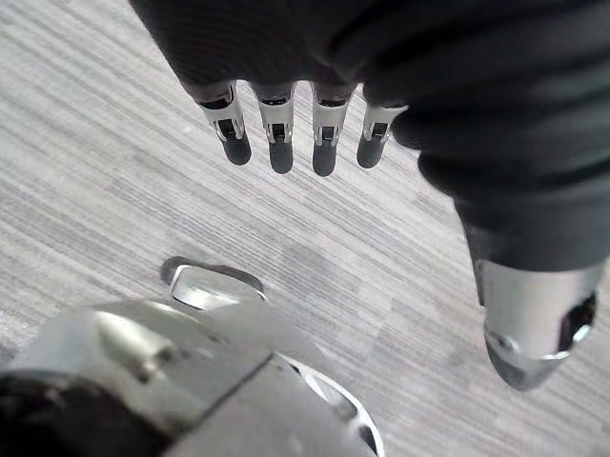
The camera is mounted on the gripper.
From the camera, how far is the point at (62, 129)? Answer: 51.6 cm
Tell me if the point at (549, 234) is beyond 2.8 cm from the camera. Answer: yes
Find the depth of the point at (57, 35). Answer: 52.2 cm
